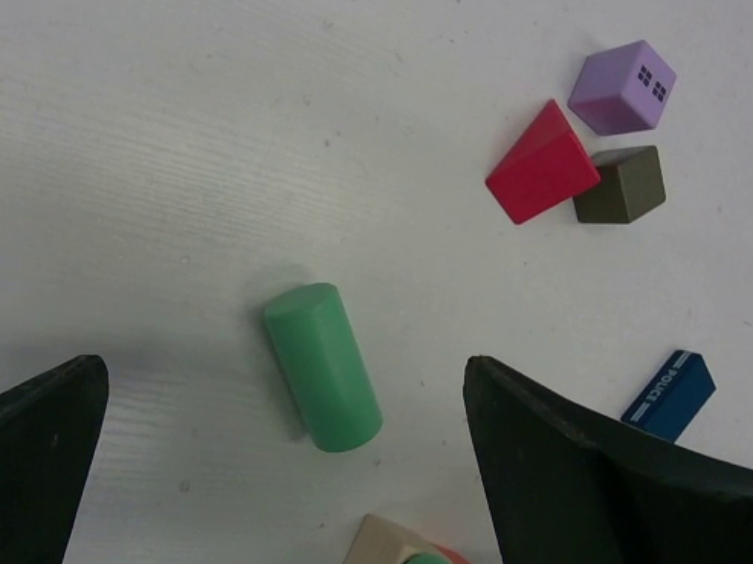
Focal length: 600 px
Query: If this image were a map with north pointing up, which of the tan cube at x=385, y=544 or the purple cube at x=623, y=87 would lie further north?
Result: The purple cube
Query: Which half, bottom or top, does the purple cube at x=623, y=87 occupy after the frame is given a three-quarter turn anticlockwise?
Result: Bottom
Query: To push the dark olive cube at x=630, y=190 toward the tan cube at x=385, y=544, should I put my hand on the left or right side of the dark olive cube at x=630, y=190, as seen from the camera?
Result: Right
Query: If the tan cube at x=385, y=544 is handed over to where the dark olive cube at x=630, y=190 sits, which way does it travel in the image, right or left?
Result: Right
Query: Treating the image as a 2D array with row 0 at the bottom, is the purple cube at x=623, y=87 in a lower-numbered row than the tan cube at x=385, y=544?
Result: No
Query: Turning the picture 90 degrees clockwise into portrait, which half would hold the purple cube at x=623, y=87, the top or bottom?
Result: Bottom
